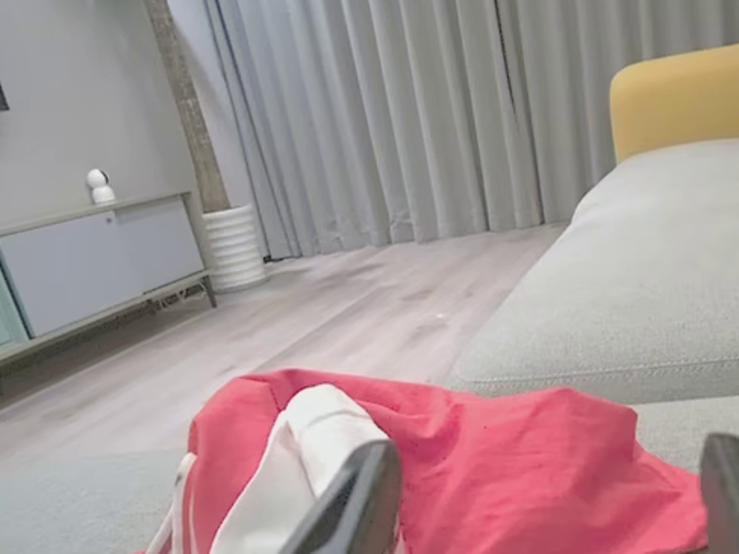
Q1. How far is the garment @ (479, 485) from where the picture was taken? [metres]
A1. The camera is 0.31m from the garment @ (479, 485).

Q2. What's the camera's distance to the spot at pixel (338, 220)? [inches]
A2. The depth is 174in.

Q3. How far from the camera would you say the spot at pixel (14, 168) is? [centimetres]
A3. 312cm or so.

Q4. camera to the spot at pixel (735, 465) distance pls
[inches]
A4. 3in.

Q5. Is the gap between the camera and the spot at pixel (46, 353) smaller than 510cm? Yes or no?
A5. yes

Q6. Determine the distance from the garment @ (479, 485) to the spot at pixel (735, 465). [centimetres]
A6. Roughly 24cm in a straight line.

